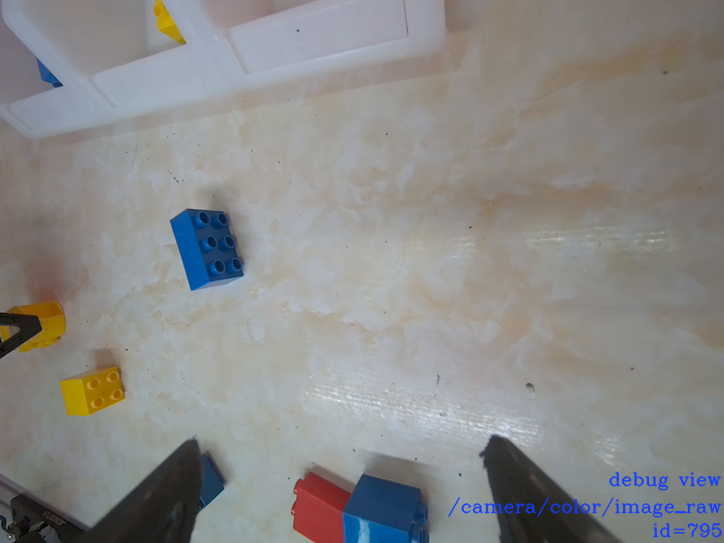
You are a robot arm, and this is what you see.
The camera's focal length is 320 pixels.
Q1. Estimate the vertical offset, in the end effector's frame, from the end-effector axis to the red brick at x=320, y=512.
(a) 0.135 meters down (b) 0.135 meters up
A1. a

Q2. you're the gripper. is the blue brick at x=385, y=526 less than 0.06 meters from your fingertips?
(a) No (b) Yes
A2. a

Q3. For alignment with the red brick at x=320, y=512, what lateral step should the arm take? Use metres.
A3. 0.013 meters to the left

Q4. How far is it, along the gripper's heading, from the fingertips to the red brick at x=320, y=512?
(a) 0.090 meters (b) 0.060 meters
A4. b

